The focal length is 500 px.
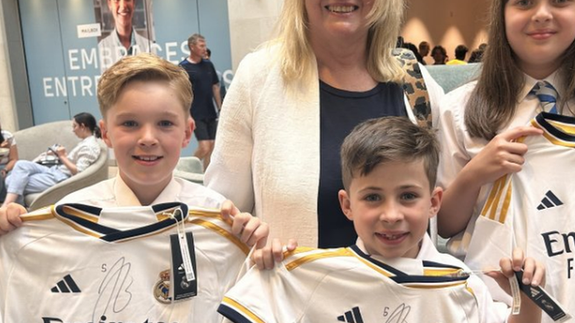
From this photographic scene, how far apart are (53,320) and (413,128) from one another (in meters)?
1.08

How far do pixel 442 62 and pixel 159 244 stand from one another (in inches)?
340

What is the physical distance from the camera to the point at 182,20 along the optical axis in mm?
8557

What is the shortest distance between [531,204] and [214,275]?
90cm

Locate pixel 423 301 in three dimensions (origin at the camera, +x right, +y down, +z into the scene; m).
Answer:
(0.32, 0.33, 1.20)

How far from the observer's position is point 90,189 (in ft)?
5.07

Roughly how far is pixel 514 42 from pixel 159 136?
106 centimetres

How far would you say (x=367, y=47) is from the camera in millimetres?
1652

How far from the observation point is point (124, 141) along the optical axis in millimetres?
1429

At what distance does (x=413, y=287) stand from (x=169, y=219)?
2.16 ft

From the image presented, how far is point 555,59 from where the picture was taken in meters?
1.46

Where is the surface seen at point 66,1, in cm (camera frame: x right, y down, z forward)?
(-422, -309, 996)

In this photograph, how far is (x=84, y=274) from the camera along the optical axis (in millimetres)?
1419

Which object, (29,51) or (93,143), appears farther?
(29,51)

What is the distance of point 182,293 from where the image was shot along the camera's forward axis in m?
1.38

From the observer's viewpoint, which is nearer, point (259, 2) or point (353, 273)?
point (353, 273)

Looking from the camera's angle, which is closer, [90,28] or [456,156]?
[456,156]

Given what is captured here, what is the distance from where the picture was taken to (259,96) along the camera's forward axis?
5.18 ft

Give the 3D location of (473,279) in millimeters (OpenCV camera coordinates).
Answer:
(467, 296, 1252)

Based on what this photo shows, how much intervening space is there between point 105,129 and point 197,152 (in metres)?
6.04

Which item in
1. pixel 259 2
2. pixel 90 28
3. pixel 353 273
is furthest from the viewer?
pixel 90 28

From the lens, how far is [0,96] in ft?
34.7

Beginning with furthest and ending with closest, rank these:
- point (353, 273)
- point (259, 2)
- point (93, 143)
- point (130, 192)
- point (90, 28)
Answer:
1. point (90, 28)
2. point (259, 2)
3. point (93, 143)
4. point (130, 192)
5. point (353, 273)
